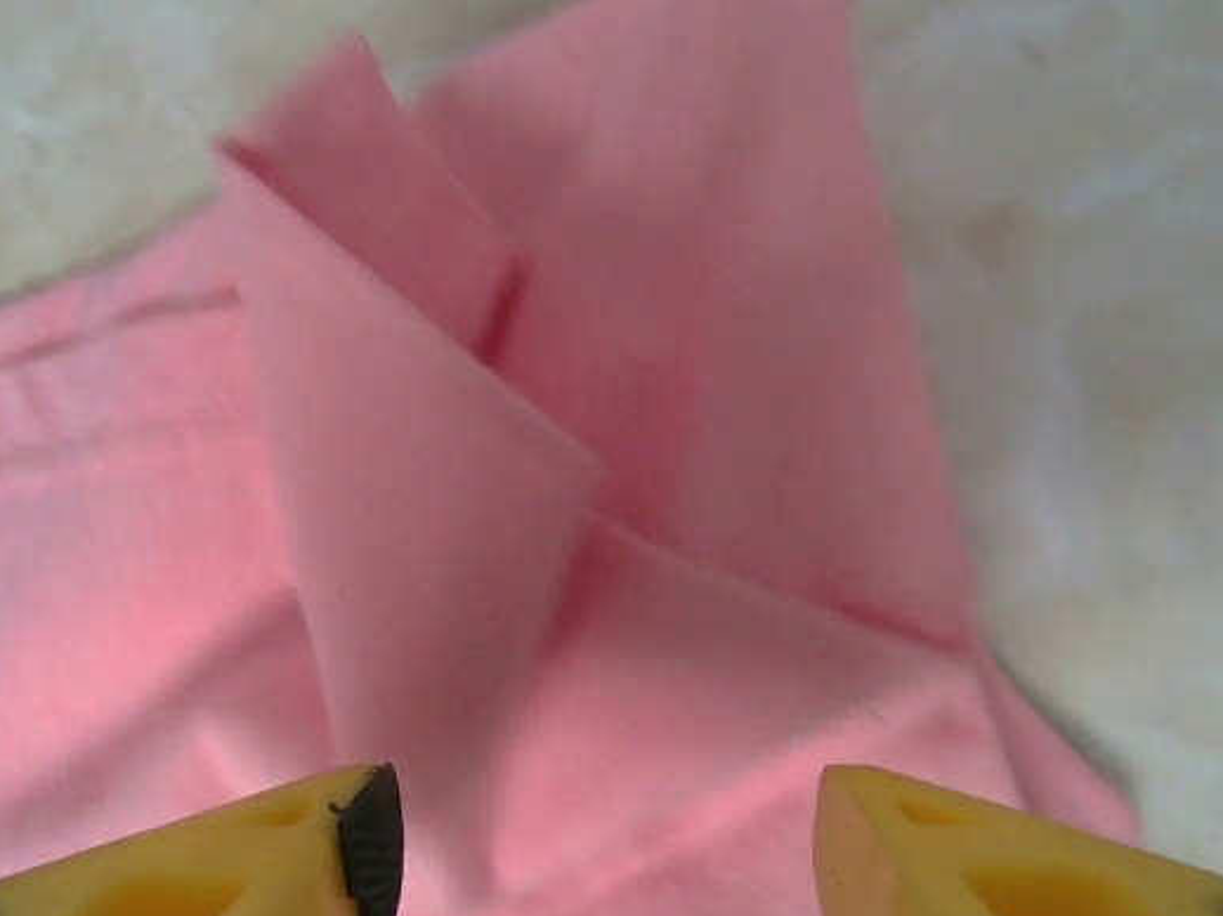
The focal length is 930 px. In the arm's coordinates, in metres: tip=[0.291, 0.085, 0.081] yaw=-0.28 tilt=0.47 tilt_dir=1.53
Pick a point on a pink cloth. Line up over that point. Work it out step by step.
Pink cloth: at (754, 622)
Where the gripper would land: (650, 661)
Error right in the image ≈ 0.017 m
Error up in the image ≈ 0.009 m
Image right, in the arm's axes = (cos(yaw), sin(yaw)) = (cos(-0.28), sin(-0.28)) = (0.961, -0.276)
Image up, in the arm's axes = (-sin(yaw), cos(yaw)) = (0.276, 0.961)
Move = error right × image right + error up × image up = 0.017 × (0.961, -0.276) + 0.009 × (0.276, 0.961) = (0.019, 0.004) m
Target = tip + move = (0.291, 0.085) + (0.019, 0.004) = (0.310, 0.089) m
Length of the move = √(0.019² + 0.004²) = 0.019 m
Lined up to begin with (within 0.02 m)? 0.019 < 0.02, so yes
